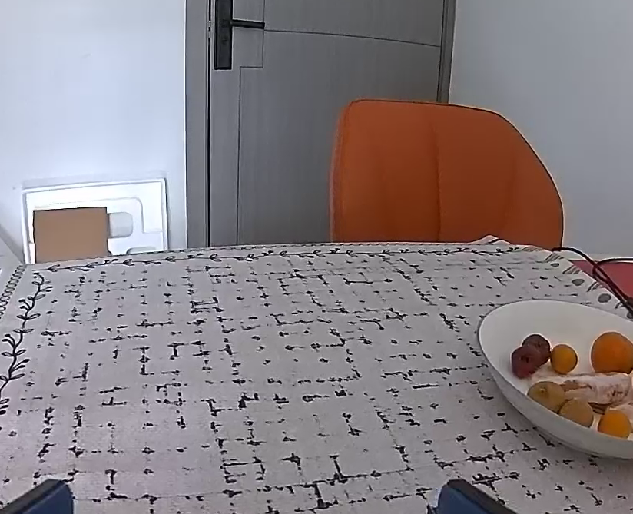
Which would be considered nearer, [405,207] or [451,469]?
[451,469]

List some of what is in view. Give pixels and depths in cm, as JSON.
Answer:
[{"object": "patterned tablecloth", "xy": [233, 374], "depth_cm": 38.9}]

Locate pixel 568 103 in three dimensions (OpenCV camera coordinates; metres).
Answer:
(0.646, -0.412, 1.337)

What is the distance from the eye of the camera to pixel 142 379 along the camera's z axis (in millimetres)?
376

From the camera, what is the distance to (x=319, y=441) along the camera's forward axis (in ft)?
1.107

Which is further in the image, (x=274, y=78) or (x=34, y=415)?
(x=274, y=78)

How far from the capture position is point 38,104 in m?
1.574

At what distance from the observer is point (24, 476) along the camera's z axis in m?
0.278

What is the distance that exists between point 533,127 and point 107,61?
49.16 inches

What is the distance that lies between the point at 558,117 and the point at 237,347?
126.0 centimetres

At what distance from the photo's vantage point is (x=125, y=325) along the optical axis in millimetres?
453

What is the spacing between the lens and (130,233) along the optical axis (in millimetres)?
1764

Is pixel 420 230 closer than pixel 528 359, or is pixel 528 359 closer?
pixel 528 359

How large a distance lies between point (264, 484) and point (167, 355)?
0.150m

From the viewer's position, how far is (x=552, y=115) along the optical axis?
140.5 centimetres

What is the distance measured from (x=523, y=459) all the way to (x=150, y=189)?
159.2cm

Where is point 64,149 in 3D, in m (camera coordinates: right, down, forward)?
(-0.773, -0.359, 1.647)

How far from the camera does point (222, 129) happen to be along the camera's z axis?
175.3 cm
